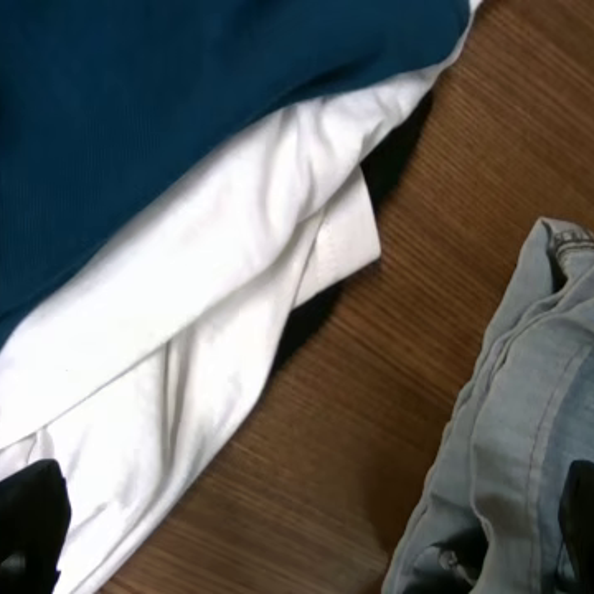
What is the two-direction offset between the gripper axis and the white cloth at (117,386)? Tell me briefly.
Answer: Move the gripper 0.061 meters left and 0.025 meters down.
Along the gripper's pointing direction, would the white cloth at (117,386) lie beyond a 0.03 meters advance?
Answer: Yes
